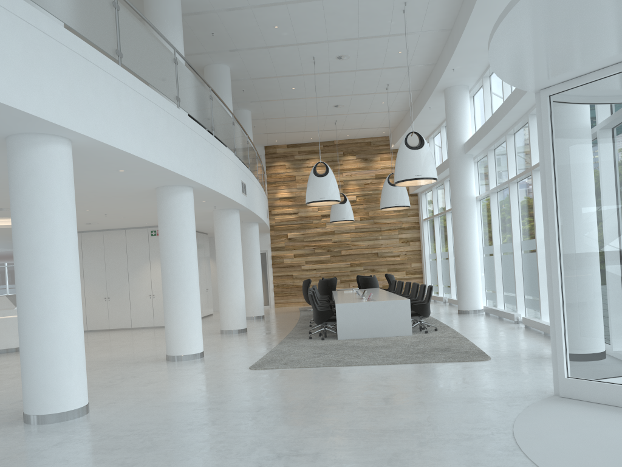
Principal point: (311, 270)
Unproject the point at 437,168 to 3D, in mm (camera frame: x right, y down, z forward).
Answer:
(4170, -3379, 17737)

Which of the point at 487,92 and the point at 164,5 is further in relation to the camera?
the point at 487,92

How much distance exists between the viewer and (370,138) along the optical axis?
2199 centimetres

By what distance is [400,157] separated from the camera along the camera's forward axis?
10800 mm

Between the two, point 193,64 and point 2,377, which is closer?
point 2,377

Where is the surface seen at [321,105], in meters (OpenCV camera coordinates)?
(0.32, -5.30, 17.28)

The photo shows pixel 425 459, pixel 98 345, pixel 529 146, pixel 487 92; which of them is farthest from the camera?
pixel 487 92

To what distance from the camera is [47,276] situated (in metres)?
5.76

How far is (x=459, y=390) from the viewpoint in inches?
239

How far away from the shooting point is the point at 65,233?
5908mm

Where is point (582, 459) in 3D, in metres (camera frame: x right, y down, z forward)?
(1.90, 1.32, 3.78)

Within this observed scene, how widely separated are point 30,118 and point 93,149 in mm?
1373

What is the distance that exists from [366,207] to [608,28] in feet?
59.0

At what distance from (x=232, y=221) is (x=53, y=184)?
300 inches

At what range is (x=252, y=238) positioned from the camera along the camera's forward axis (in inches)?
676

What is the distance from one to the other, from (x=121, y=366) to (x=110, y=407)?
10.3ft

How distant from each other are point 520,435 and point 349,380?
9.30 feet

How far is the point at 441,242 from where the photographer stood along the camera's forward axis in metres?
19.9

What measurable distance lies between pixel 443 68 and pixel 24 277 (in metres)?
11.3

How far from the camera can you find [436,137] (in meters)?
19.7

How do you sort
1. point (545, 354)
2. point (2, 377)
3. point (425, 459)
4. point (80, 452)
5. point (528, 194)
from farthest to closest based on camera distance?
point (528, 194) → point (2, 377) → point (545, 354) → point (80, 452) → point (425, 459)

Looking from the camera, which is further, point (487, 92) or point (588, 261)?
point (487, 92)

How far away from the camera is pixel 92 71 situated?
6169 millimetres
